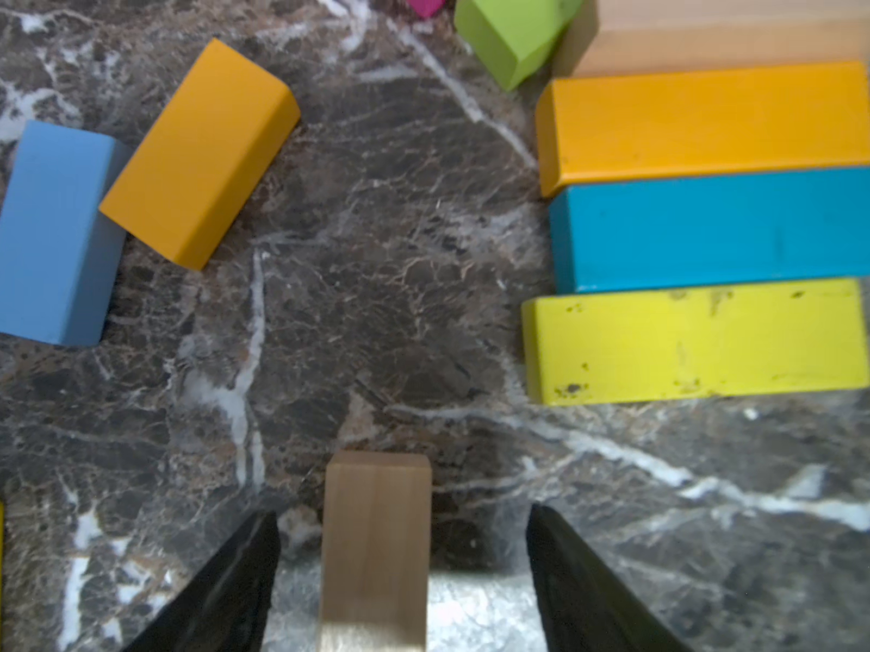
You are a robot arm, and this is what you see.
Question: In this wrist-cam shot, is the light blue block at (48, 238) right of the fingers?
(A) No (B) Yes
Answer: A

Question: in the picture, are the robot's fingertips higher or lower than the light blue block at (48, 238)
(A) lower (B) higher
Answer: A

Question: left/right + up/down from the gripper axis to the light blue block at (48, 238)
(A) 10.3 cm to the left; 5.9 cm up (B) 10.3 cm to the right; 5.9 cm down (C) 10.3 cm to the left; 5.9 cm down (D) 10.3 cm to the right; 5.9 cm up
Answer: A

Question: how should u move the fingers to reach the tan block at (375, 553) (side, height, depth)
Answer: 0.6 cm to the left; 0.9 cm down; 0.2 cm back

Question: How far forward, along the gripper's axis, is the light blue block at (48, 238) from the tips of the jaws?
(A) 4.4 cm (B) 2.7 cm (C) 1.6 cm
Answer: A

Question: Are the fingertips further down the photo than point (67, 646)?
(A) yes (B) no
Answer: B

